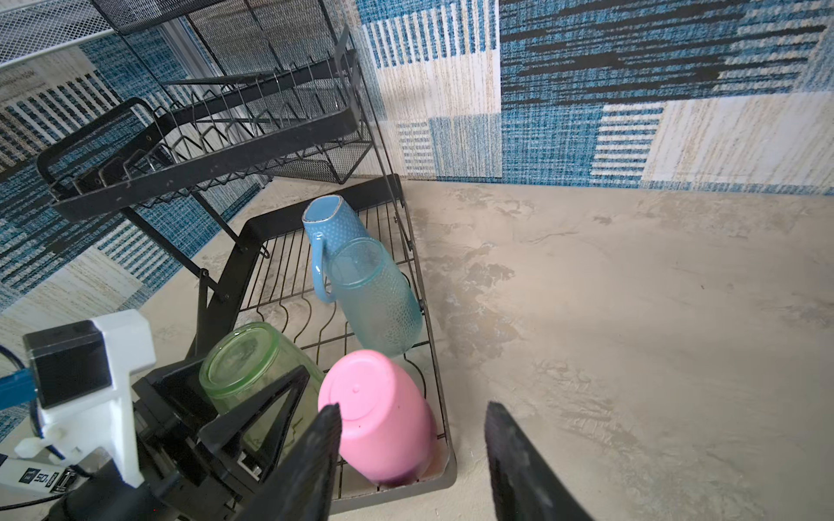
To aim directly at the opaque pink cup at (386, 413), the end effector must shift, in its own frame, down.
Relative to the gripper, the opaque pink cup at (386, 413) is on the left.
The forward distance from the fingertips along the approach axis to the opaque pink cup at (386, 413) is 7.1 cm.
